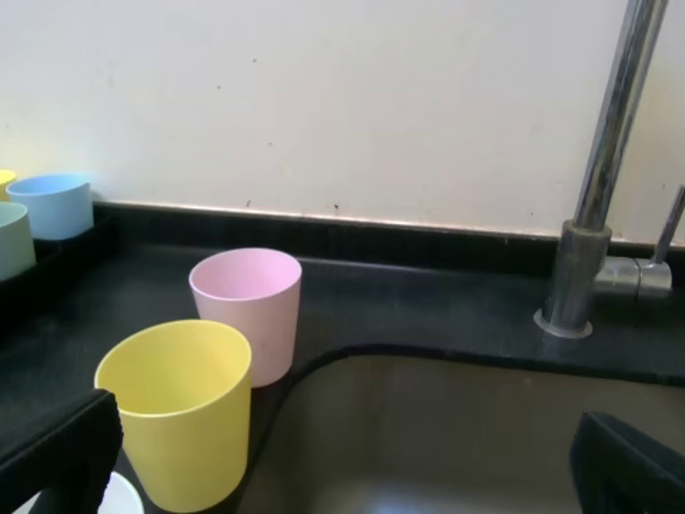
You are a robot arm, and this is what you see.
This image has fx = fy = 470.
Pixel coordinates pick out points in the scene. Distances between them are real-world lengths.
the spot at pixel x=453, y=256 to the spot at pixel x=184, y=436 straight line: 0.342 m
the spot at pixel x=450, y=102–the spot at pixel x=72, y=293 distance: 0.406 m
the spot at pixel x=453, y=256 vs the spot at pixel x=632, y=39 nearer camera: the spot at pixel x=632, y=39
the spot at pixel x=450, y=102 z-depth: 0.436 m
